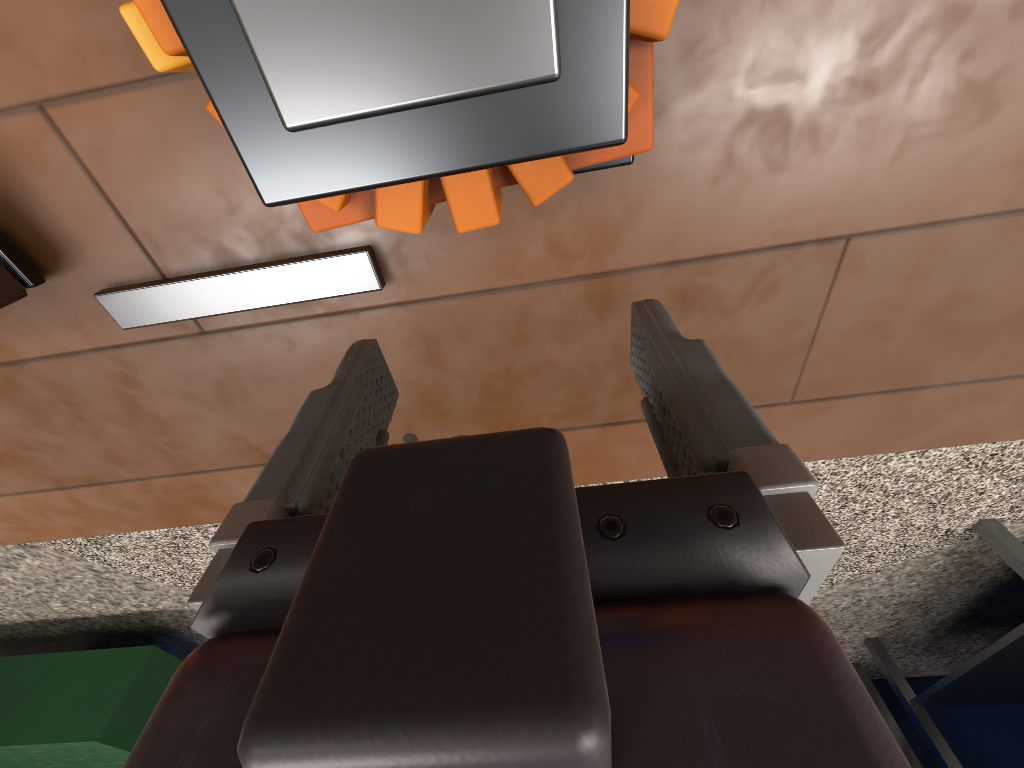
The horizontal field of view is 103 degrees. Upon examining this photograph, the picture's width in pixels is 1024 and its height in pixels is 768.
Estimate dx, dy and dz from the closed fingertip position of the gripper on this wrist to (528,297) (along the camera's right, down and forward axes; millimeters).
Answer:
(14, -47, 122)

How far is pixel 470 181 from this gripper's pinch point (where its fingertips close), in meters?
0.062

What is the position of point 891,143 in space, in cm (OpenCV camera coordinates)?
(21.0, -13.3, 22.5)

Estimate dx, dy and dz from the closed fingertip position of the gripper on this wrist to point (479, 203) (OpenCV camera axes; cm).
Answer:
(-1.0, -5.4, -0.8)

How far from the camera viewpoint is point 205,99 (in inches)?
8.27

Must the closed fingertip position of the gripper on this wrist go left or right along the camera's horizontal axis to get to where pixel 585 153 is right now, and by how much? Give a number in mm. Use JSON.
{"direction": "right", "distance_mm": 30}

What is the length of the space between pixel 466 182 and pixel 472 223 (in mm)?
14

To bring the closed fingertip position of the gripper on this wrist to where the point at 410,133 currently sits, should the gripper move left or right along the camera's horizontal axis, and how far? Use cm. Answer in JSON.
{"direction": "left", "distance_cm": 2.6}

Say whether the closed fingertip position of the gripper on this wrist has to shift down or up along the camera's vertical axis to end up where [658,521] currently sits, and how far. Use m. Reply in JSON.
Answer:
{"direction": "down", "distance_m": 0.035}

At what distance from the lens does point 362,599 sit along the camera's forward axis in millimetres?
41

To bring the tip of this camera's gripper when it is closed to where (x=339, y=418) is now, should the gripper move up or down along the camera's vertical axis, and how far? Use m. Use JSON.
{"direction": "down", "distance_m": 0.023}

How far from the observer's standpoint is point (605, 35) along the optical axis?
0.325 feet

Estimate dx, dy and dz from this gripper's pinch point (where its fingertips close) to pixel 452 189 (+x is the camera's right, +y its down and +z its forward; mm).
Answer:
(-19, -58, -11)

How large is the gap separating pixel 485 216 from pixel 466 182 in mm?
13

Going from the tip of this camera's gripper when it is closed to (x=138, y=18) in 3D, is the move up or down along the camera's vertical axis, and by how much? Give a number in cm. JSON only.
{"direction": "up", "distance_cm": 10.7}

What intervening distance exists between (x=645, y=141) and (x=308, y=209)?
13.2 centimetres

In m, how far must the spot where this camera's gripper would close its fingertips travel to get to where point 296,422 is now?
0.076

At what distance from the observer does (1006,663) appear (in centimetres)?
201.7

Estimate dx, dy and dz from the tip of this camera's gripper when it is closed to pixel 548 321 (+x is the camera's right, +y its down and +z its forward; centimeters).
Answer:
(2.8, -3.2, 13.4)

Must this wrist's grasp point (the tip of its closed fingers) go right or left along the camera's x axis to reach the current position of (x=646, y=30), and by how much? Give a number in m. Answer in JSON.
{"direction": "right", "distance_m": 0.042}
